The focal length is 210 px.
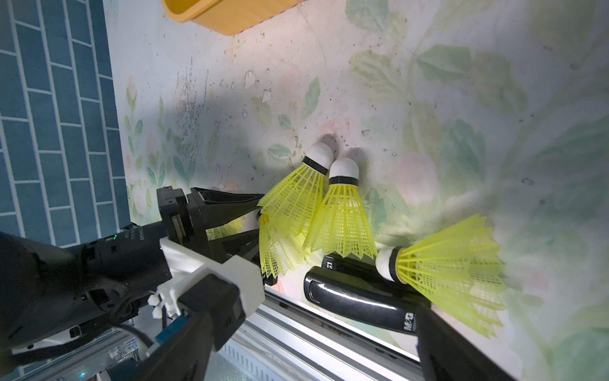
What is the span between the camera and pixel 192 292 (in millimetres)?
124

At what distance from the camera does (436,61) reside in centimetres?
15.8

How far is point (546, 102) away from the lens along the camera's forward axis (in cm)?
13.0

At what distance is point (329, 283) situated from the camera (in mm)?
186

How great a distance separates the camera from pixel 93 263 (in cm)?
15.5

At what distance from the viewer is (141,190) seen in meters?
0.506

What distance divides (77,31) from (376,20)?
2.466 feet

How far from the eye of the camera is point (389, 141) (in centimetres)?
18.3

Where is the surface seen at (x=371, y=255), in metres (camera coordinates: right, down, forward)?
(0.053, 0.044, 0.175)

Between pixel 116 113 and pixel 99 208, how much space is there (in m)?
0.251

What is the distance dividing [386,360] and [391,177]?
167mm

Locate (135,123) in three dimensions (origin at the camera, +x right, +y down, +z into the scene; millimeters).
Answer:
(-379, -151, 474)

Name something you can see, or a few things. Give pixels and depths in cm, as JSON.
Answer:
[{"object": "black stapler", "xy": [355, 297], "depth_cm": 17.5}]

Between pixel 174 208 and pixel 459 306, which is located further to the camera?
pixel 174 208

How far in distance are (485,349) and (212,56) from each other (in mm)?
419

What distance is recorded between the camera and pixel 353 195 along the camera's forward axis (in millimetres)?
182

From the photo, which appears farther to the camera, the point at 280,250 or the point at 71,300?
the point at 280,250

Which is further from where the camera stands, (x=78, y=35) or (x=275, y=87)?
(x=78, y=35)
